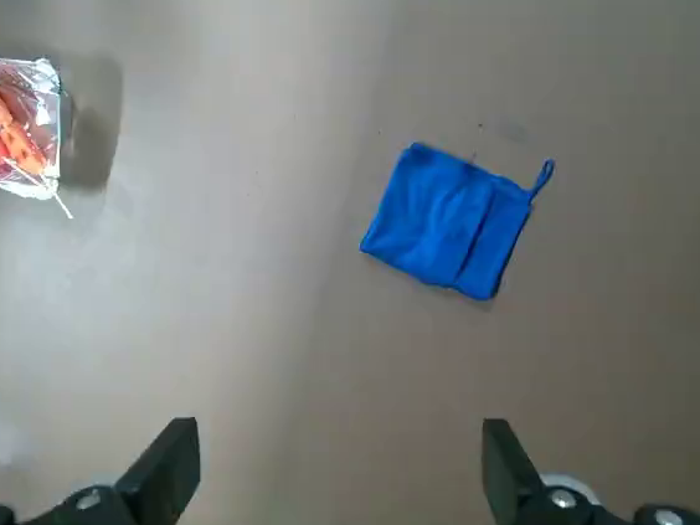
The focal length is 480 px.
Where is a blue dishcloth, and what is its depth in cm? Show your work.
Location: (449, 219)
Endpoints: (392, 177), (518, 235)
Size in the image = sqrt((518 - 392)^2 + (235 - 177)^2) = 139 px
Physical size: about 16.9 cm
Distance from the camera = focal length * physical size / size in the image = 480 * 16.9 / 139 = 58.4 cm
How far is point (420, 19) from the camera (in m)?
0.561
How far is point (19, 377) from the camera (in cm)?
62.7
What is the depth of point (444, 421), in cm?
62.2
